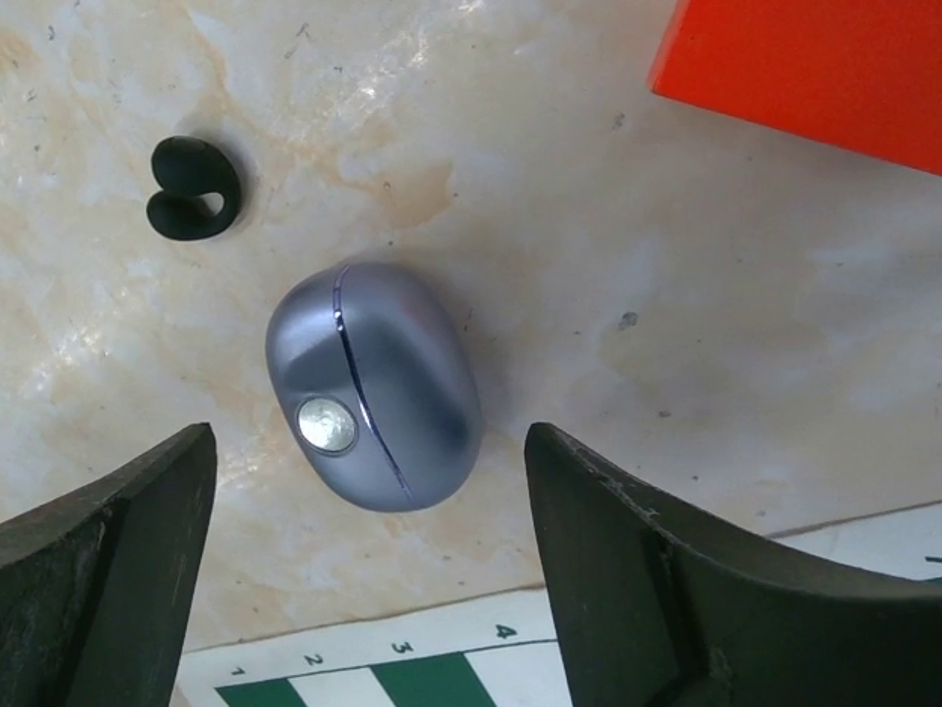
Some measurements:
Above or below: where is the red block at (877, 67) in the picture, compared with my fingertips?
above
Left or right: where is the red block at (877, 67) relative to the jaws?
right
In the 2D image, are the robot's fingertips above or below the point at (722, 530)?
above
